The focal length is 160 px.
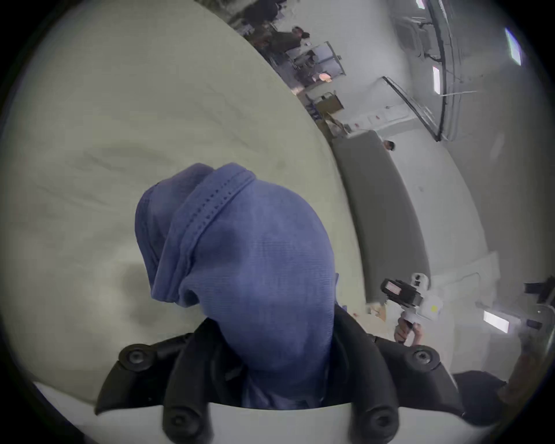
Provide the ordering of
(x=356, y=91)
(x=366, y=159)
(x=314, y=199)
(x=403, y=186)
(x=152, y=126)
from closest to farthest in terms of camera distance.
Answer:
(x=152, y=126) < (x=314, y=199) < (x=403, y=186) < (x=366, y=159) < (x=356, y=91)

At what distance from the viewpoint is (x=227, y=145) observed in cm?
26.8

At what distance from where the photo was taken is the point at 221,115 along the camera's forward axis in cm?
27.1

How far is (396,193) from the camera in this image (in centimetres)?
104.2

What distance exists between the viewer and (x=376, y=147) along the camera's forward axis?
4.037 feet

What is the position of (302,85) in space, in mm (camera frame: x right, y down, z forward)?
(1075, -6041, 5577)

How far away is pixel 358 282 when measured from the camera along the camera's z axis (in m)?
0.869

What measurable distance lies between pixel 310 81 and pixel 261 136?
7873mm

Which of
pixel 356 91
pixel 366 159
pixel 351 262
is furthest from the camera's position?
pixel 356 91

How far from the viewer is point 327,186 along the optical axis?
79.6cm

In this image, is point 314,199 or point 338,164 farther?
point 338,164

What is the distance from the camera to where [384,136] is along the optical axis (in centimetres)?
617.0

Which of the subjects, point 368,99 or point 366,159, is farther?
point 368,99

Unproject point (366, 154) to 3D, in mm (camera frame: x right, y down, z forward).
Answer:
(800, -617, 1275)

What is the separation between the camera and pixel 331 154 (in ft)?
4.564

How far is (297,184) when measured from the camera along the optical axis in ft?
1.579

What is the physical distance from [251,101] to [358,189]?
1137 millimetres

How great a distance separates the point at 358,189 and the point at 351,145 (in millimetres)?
492

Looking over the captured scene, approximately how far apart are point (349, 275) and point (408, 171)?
7.595 meters

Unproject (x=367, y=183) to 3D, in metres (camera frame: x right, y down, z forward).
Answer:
(0.738, -0.318, 1.209)

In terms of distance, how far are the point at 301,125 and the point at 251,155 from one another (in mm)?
636

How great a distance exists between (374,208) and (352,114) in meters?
8.002

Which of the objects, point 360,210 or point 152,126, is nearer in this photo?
point 152,126
